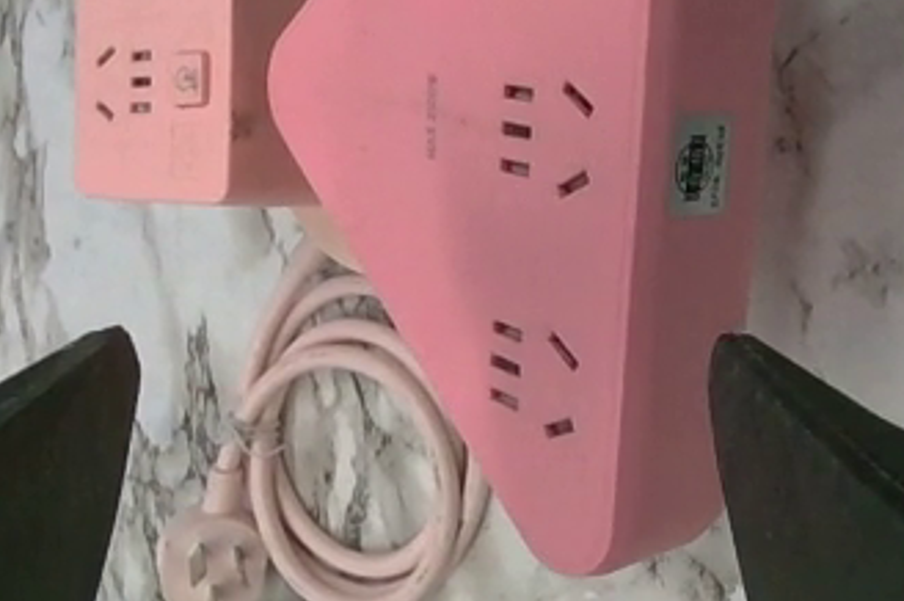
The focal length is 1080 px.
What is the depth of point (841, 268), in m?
0.252
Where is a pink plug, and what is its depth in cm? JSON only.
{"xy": [213, 561], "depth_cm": 34.7}
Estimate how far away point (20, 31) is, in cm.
46.0
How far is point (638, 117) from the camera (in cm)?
16.2
